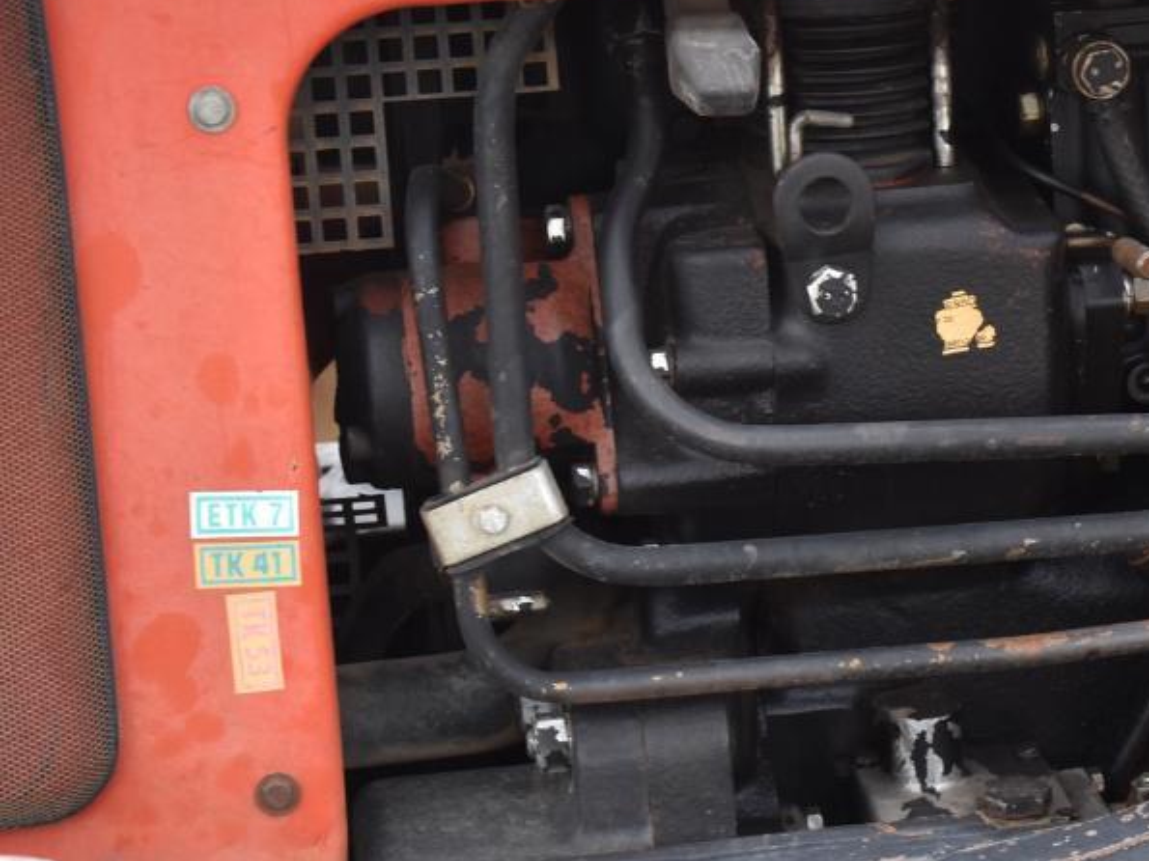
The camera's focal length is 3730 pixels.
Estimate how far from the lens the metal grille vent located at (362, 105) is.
2.2 metres

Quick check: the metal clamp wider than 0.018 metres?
yep

